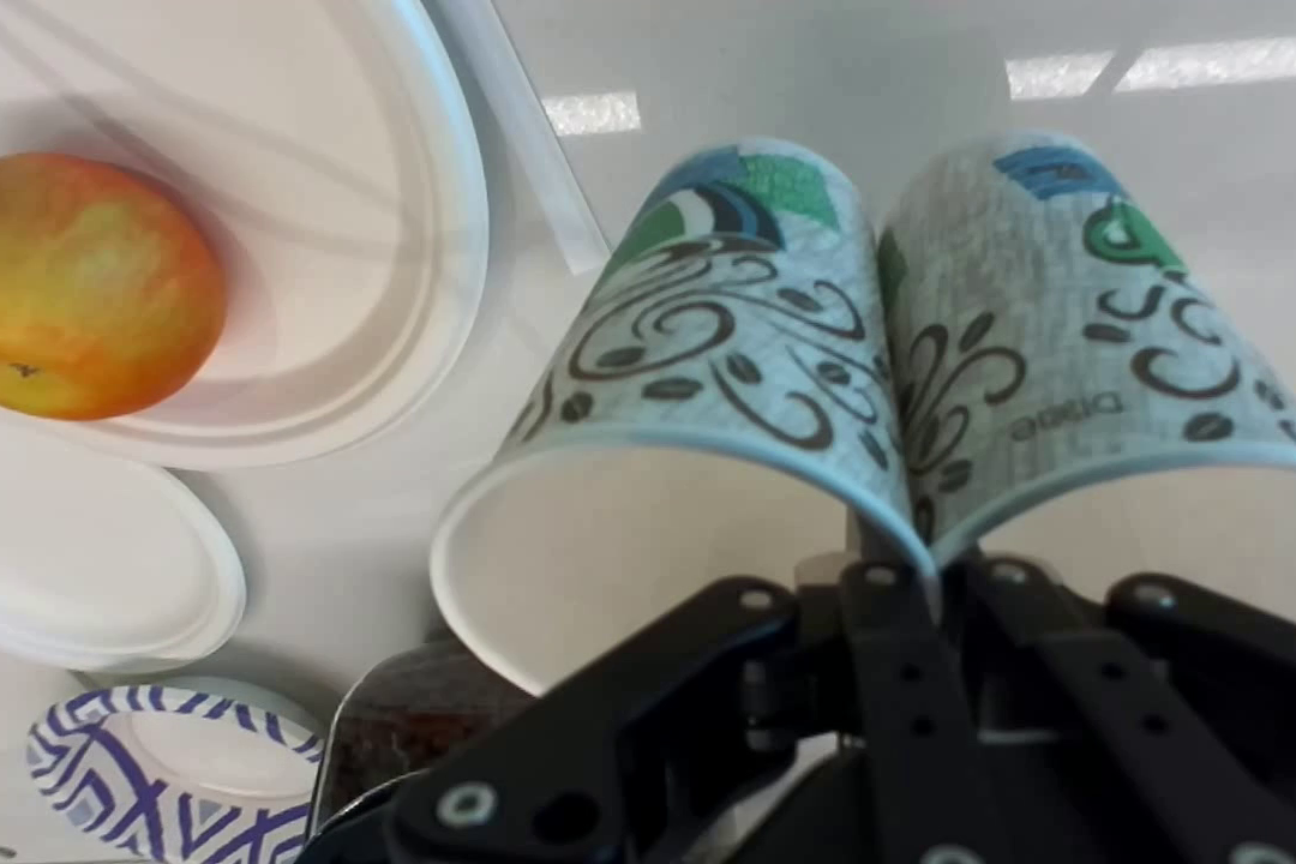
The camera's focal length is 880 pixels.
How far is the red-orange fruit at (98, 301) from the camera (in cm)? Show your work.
Physical span ≈ 7.6 cm
Edges: (98, 161), (98, 419)
Apparent span = 419 - 161 = 258 px
Depth = focal length × physical span / apparent span = 880 × 7.6 / 258 = 25.9 cm
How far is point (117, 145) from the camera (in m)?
0.27
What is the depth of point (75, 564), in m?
0.37
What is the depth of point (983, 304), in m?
0.16
